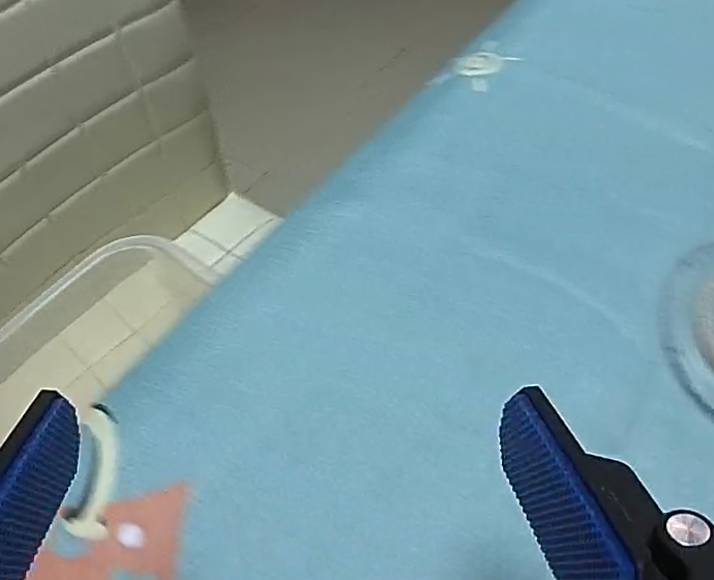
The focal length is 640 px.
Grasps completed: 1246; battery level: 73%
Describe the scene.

A light blue covered surface fills most of the view, with a reddish-orange patch and a pale curved piece near the lower left. Beyond its edge are a tiled wall and floor. Two blue-padded gripper fingers reach in from the bottom corners, and part of a round, clear-rimmed object shows at the right.

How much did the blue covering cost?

I can't tell its price from the photo.

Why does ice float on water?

Ice is less dense than liquid water, so it floats.

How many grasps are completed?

1246 grasps

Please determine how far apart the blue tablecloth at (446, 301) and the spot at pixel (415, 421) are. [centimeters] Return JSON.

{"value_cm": 4.7}

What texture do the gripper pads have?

Fine parallel ridges

